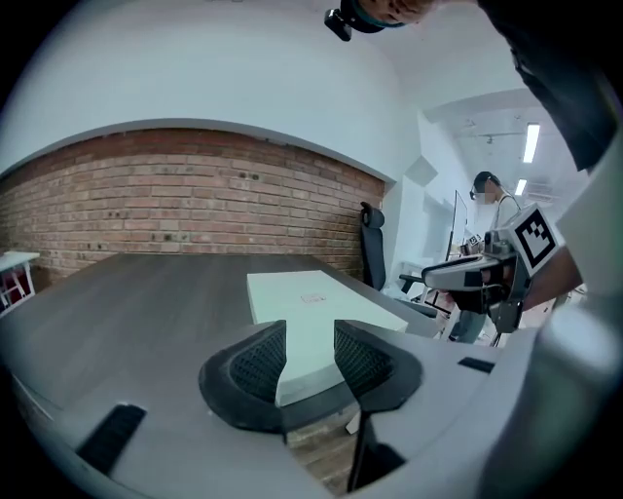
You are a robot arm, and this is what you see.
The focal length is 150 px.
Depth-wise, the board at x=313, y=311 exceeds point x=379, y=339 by 17.8 cm.
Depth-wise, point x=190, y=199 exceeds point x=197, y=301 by 30.1 cm.
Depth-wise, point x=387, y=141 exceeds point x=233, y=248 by 19.1 cm.
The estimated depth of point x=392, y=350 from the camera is 6.1 cm.
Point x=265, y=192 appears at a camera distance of 78.7 cm.
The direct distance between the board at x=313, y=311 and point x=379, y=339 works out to 19.2 cm.
